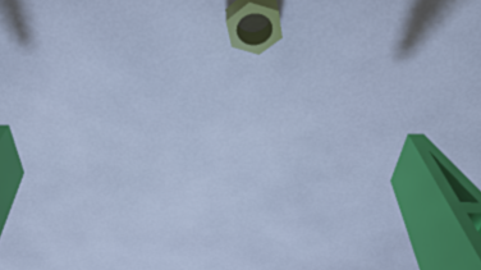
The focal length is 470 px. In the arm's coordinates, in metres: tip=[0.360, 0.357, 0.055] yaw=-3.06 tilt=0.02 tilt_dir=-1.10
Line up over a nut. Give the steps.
Nut: pixel (253, 37)
Spot straight below the gripper: (209, 95)
Error right in the image ≈ 0.011 m
Error up in the image ≈ 0.020 m
Image right, in the arm's axes = (cos(yaw), sin(yaw)) = (cos(-3.06), sin(-3.06)) = (-0.997, -0.082)
Image up, in the arm's axes = (-sin(yaw), cos(yaw)) = (0.082, -0.997)
Move = error right × image right + error up × image up = 0.011 × (-0.997, -0.082) + 0.020 × (0.082, -0.997) = (-0.009, -0.021) m
Target = tip + move = (0.360, 0.357) + (-0.009, -0.021) = (0.351, 0.336) m
Distance to move = √((-0.009)² + (-0.021)²) = 0.023 m
Lined up already (within 0.02 m)? 0.023 ≥ 0.02, so no
